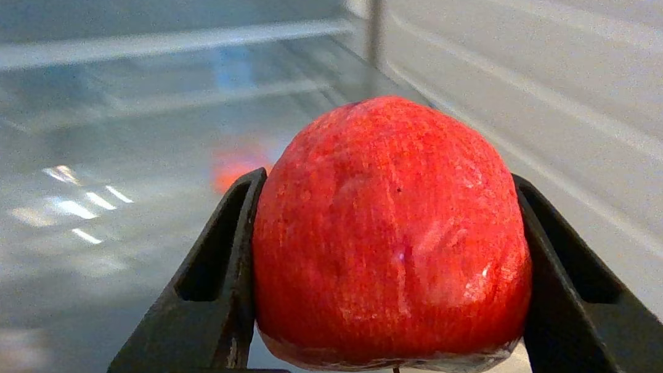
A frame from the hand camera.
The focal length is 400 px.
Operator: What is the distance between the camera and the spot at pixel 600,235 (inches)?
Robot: Close to 11.5in.
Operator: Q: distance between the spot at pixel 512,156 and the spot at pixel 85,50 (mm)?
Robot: approx 486mm
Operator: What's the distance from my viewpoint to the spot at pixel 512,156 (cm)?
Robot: Maybe 34.8cm.
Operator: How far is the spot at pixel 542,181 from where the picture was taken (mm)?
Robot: Maybe 325mm.
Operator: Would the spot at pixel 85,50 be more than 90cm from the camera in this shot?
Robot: No
